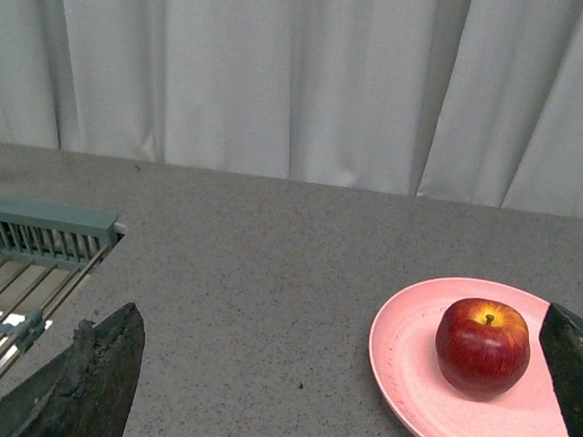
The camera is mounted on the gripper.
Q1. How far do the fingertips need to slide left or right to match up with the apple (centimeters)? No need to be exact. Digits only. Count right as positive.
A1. +14

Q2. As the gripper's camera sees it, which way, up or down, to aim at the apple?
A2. down

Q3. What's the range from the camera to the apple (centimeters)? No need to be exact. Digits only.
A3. 39

